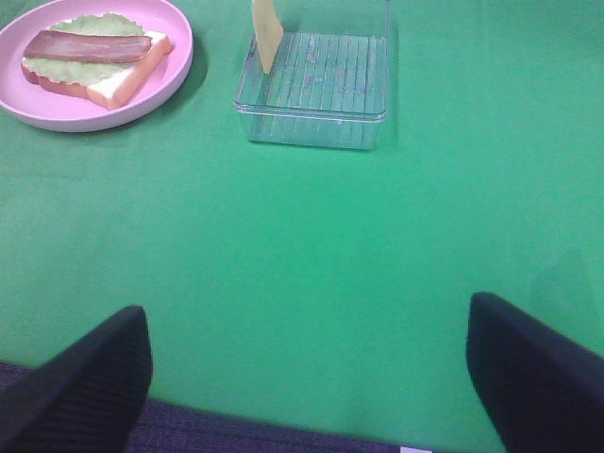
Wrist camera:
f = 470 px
* **Fingers up or down in cam image for the cheese at 266,32:** up
* **the plate at 180,57 offset from fingertips:** left by 11.8 centimeters, up by 4.4 centimeters and forward by 42.2 centimeters
* **the cheese at 266,32 horizontal side vs hand:** left
